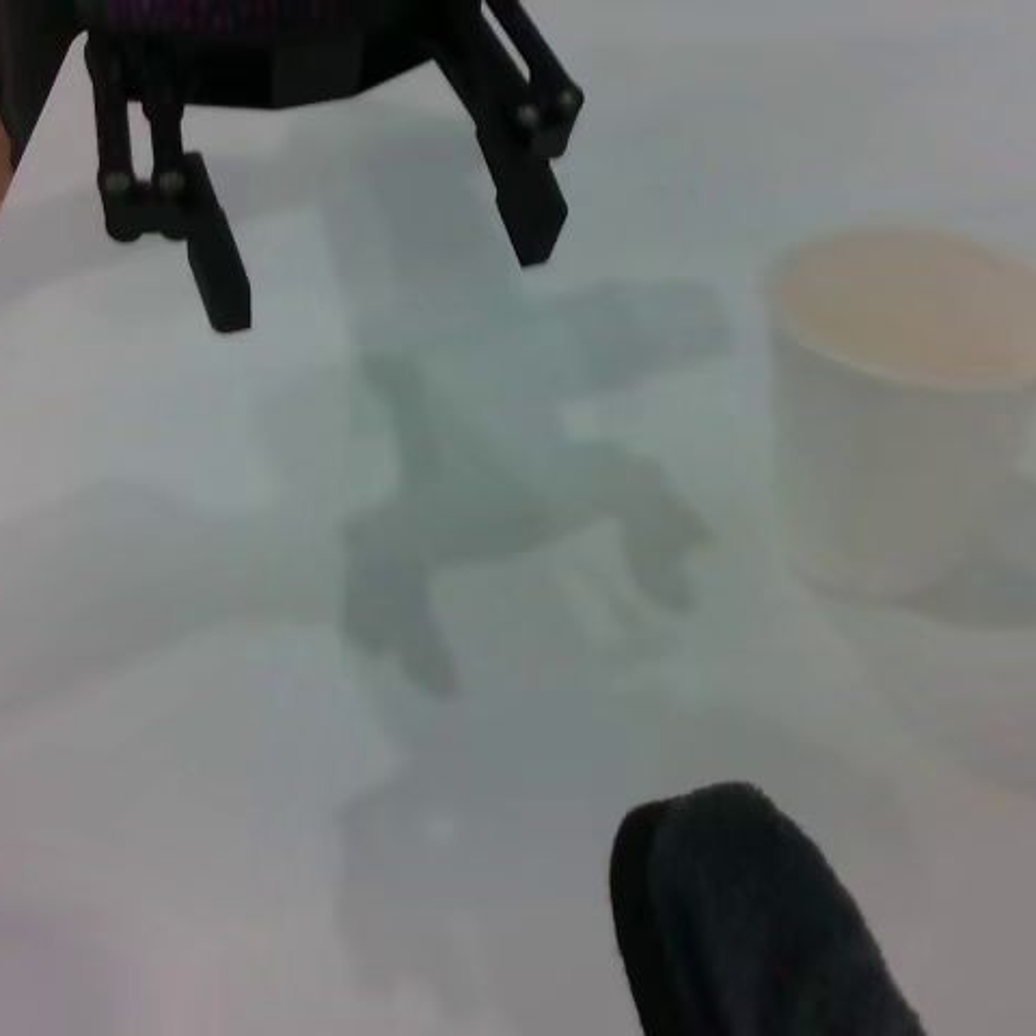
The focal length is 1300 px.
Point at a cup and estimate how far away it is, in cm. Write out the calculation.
Location: (922, 344)
Endpoints: (917, 232), (931, 583)
Apparent span = sqrt((931 - 917)^2 + (583 - 232)^2) = 351 px
Physical span ≈ 9.6 cm
Distance = focal length * physical span / apparent span = 1300 * 9.6 / 351 = 35.6 cm
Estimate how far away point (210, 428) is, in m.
0.422
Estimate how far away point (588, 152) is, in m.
0.556
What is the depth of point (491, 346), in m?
0.453
